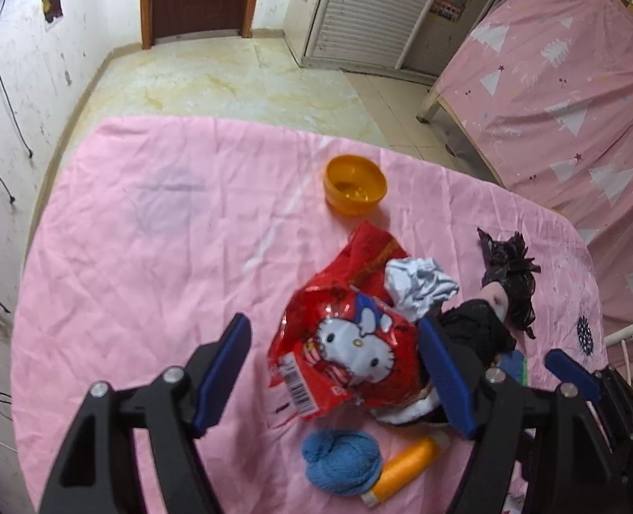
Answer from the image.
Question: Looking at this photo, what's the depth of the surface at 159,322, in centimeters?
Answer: 12.5 cm

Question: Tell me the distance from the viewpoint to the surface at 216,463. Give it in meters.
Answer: 0.102 m

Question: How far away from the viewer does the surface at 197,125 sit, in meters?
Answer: 0.177 m

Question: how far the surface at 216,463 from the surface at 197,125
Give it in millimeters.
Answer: 214 mm

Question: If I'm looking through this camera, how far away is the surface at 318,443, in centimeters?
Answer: 10.4 cm

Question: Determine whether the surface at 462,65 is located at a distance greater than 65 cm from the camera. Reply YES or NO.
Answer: YES

